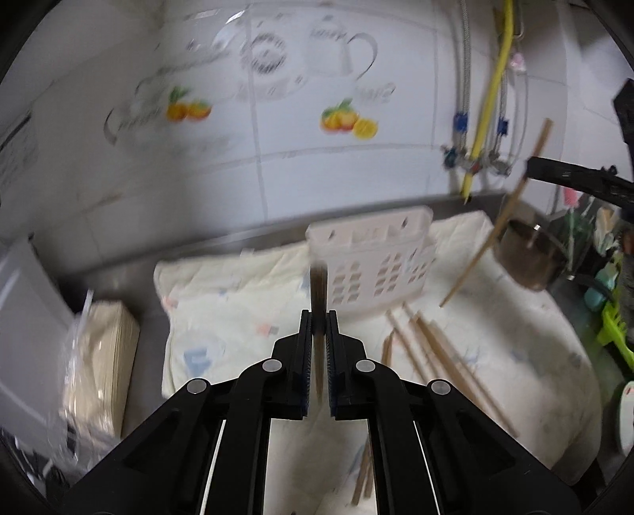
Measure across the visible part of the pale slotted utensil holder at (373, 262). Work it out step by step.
Real size ~ 14.9 cm
Opposite edges: (367, 214), (383, 311)
Size in the image = sqrt((383 - 367)**2 + (311 - 214)**2) = 98 px
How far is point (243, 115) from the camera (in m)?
0.293
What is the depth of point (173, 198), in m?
0.322
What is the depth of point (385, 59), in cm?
29.3
